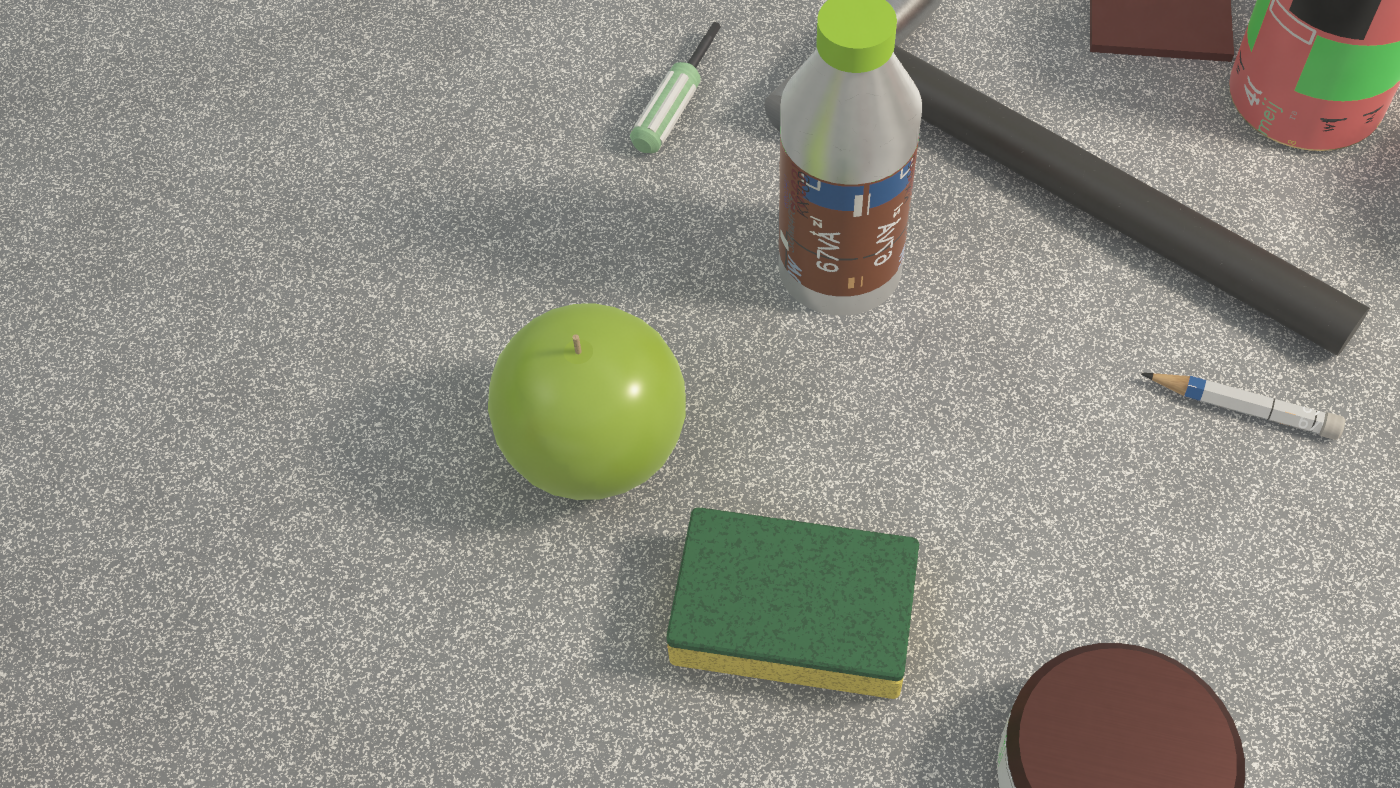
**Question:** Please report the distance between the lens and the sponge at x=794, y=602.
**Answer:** Around 610 mm.

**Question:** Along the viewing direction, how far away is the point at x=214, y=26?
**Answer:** Around 823 mm.

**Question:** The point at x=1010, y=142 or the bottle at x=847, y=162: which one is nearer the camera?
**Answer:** The bottle at x=847, y=162.

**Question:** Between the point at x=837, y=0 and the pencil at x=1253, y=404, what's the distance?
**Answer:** Around 249 mm.

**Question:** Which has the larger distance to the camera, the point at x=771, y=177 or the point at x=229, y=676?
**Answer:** The point at x=771, y=177.

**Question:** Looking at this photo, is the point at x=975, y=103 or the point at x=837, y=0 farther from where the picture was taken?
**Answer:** The point at x=975, y=103.

